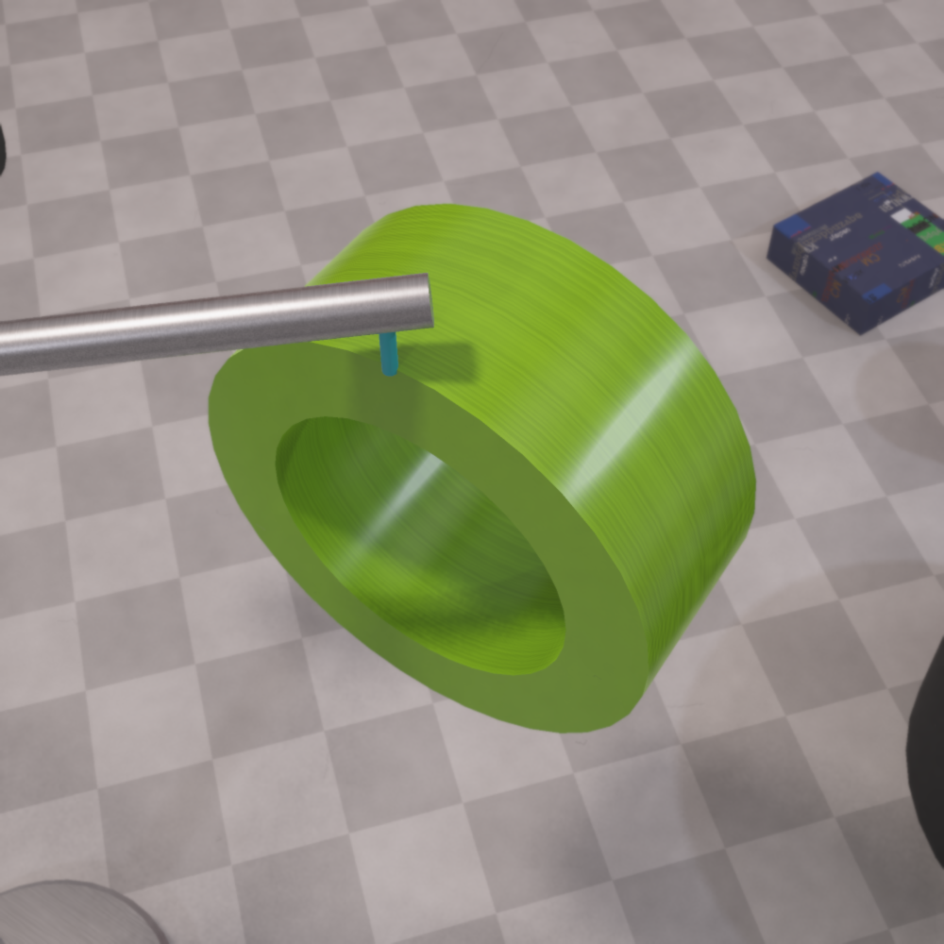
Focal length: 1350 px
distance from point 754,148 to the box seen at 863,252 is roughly 13.9 cm
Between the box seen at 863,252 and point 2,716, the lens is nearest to point 2,716.
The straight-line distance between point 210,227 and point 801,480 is 38.8 cm.
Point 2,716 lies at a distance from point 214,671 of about 9.8 cm.
